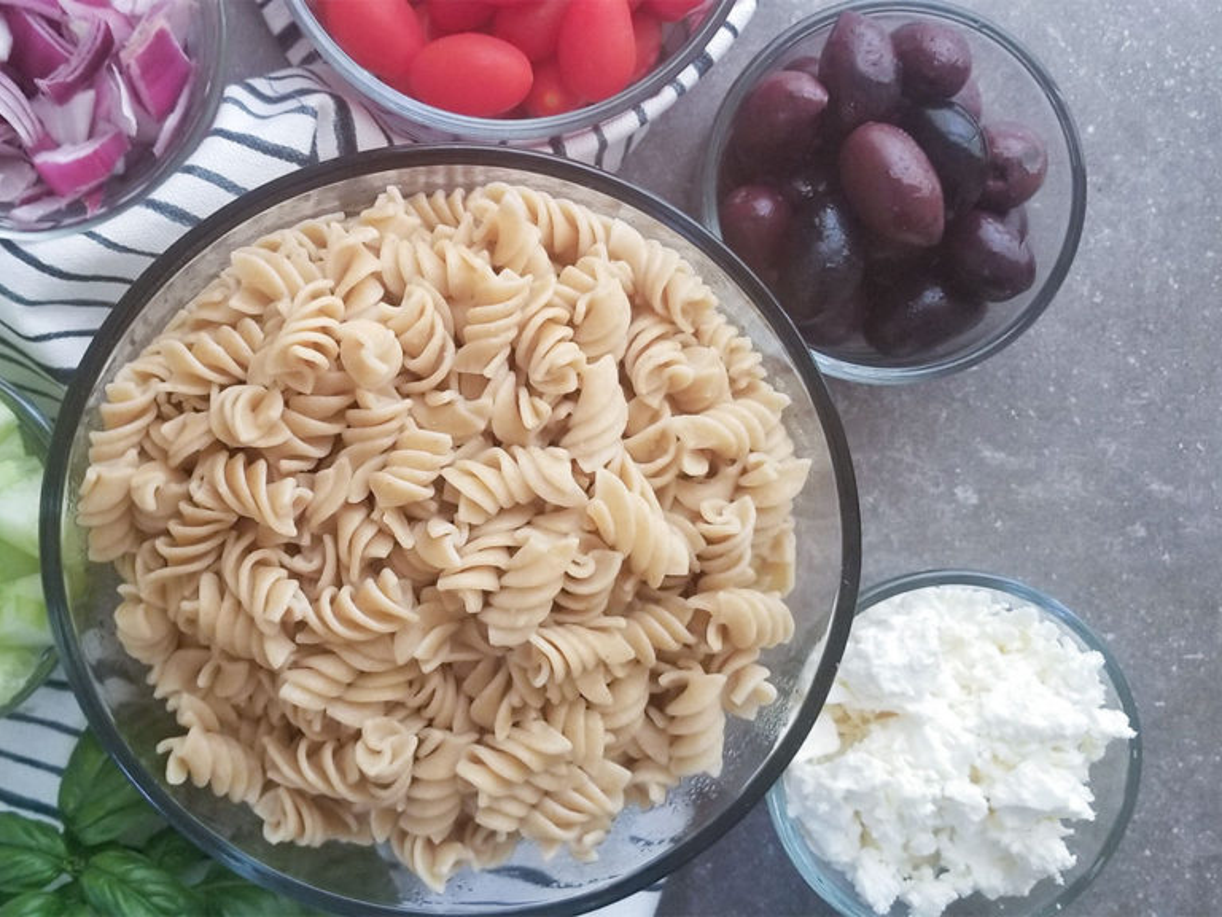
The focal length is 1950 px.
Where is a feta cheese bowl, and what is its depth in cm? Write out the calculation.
Position in the image: (965, 757)
Opposite edges: (817, 893), (1092, 632)
Size in the image = sqrt((1092 - 817)^2 + (893 - 632)^2) = 379 px
Physical size: about 10.3 cm
Distance from the camera = focal length * physical size / size in the image = 1950 * 10.3 / 379 = 53.0 cm
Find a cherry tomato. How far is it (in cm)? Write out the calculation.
Position in the image: (470, 75)
Opposite edges: (412, 70), (530, 78)
Size in the image = sqrt((530 - 412)^2 + (78 - 70)^2) = 118 px
Physical size: about 3.2 cm
Distance from the camera = focal length * physical size / size in the image = 1950 * 3.2 / 118 = 52.9 cm
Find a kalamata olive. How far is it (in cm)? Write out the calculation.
Position in the image: (820, 260)
Opposite edges: (804, 322), (834, 196)
Size in the image = sqrt((834 - 804)^2 + (322 - 196)^2) = 130 px
Physical size: about 3.5 cm
Distance from the camera = focal length * physical size / size in the image = 1950 * 3.5 / 130 = 52.5 cm
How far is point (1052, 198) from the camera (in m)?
0.548
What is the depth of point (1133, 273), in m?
0.572
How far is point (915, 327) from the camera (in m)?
0.535
